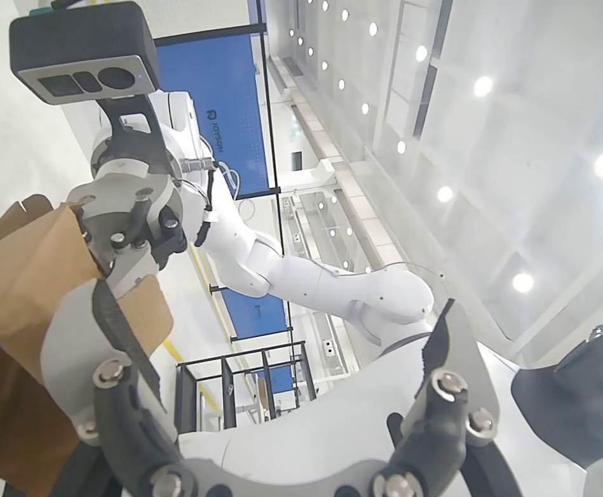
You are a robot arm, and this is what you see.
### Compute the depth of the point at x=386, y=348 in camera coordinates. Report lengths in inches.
around 19.9 inches

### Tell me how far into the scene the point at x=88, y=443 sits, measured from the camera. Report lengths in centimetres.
around 6.4 centimetres

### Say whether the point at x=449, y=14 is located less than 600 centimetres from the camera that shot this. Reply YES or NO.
YES

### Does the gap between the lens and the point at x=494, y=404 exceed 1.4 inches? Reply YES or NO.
YES

